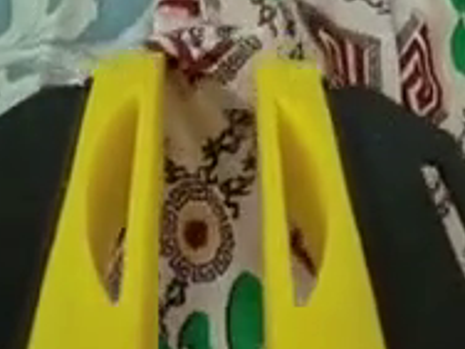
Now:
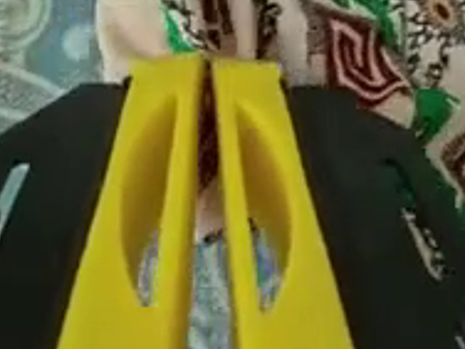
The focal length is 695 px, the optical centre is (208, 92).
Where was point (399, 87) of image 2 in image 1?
hidden
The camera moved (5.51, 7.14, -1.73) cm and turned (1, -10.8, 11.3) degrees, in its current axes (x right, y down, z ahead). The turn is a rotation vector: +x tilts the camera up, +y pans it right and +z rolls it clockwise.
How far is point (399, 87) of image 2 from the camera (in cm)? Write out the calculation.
In image 1: hidden, so can't triangulate
Depth by eye ≈ 24.1 cm
